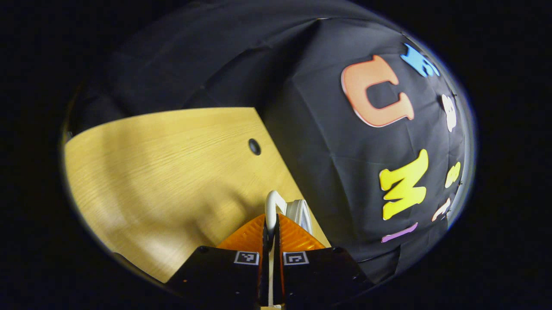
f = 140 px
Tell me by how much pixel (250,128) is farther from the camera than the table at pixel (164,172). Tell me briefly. I'd say 239 millimeters.
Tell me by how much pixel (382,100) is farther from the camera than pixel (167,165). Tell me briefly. I'd say 183 millimeters.
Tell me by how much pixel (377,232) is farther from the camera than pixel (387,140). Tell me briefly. I'd say 132 millimeters.
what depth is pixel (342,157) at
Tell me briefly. Estimated at 430 millimeters.
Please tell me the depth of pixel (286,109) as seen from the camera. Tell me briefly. About 419 millimeters.
